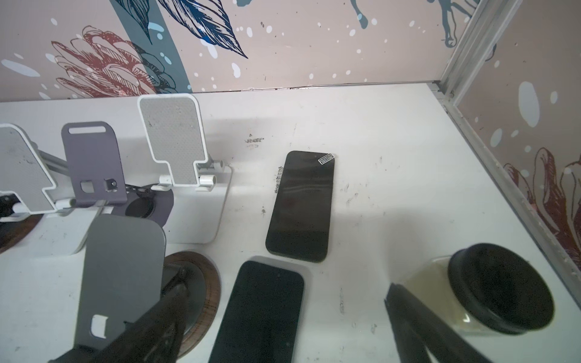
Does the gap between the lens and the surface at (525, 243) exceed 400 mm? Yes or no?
No.

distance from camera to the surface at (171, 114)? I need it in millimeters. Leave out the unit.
210

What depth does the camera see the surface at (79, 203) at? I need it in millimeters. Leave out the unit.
222

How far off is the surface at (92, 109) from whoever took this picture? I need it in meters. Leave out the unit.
0.424

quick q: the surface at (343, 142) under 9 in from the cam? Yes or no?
No.

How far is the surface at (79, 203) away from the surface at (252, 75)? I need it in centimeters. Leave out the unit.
36.1

